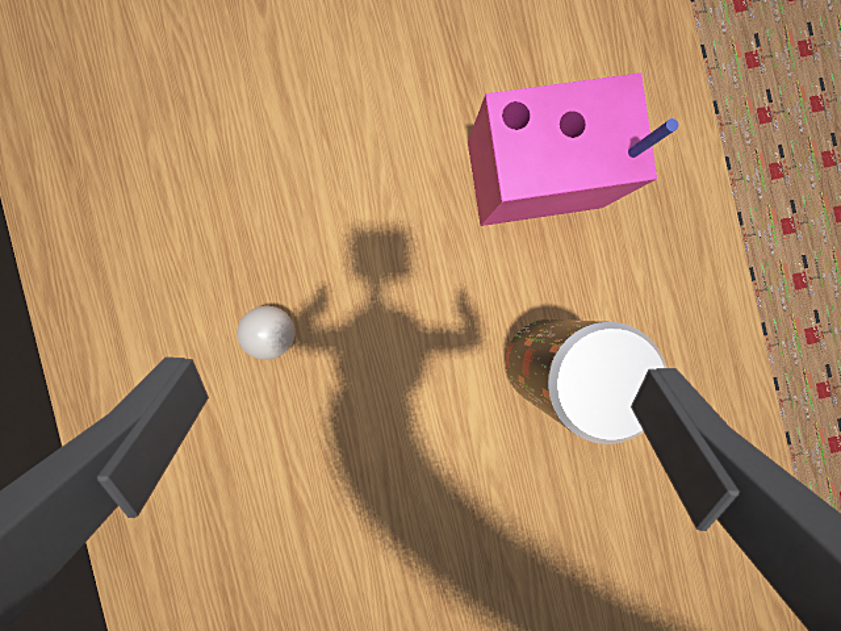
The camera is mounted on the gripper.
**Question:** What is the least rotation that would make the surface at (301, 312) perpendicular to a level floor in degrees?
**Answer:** 90

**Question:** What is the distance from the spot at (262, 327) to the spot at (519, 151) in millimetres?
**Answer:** 221

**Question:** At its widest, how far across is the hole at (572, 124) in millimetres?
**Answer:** 18

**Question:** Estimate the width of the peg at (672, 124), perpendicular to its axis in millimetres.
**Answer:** 7

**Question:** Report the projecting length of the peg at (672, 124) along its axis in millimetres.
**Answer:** 40

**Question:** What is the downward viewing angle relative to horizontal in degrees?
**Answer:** 88

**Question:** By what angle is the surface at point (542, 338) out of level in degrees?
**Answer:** 90

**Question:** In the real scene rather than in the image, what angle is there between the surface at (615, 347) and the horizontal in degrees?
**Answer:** 0

